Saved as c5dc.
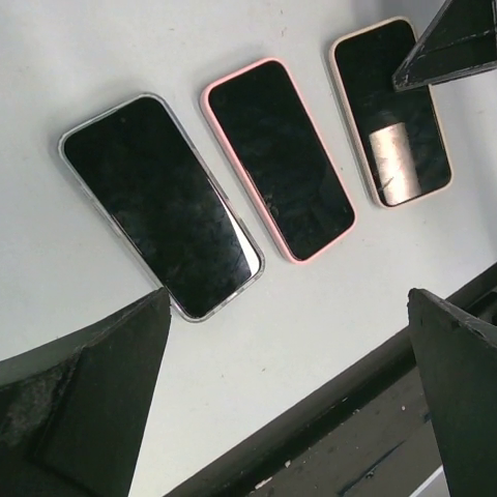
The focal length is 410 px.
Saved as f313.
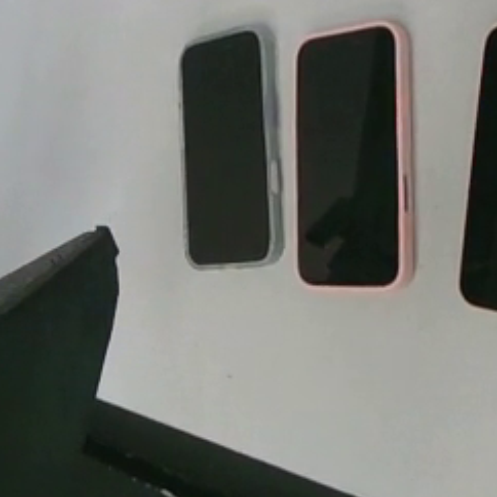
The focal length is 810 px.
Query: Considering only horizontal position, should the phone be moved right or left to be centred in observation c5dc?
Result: right
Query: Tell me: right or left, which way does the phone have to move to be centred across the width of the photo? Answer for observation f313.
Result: left
